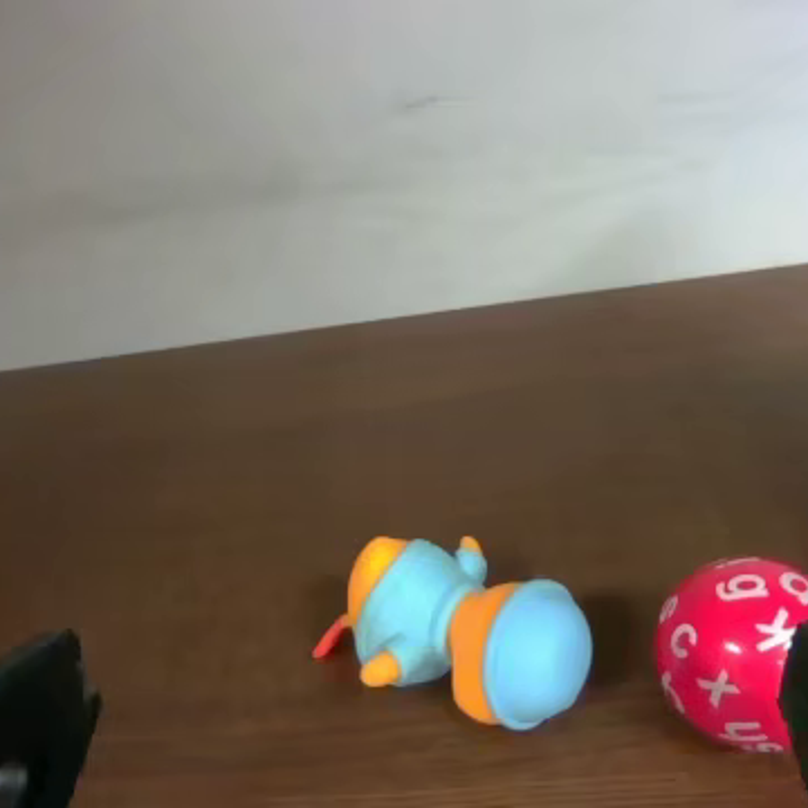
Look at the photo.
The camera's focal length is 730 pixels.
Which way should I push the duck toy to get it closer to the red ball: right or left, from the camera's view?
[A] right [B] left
A

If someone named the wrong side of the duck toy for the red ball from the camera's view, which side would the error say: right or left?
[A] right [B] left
B

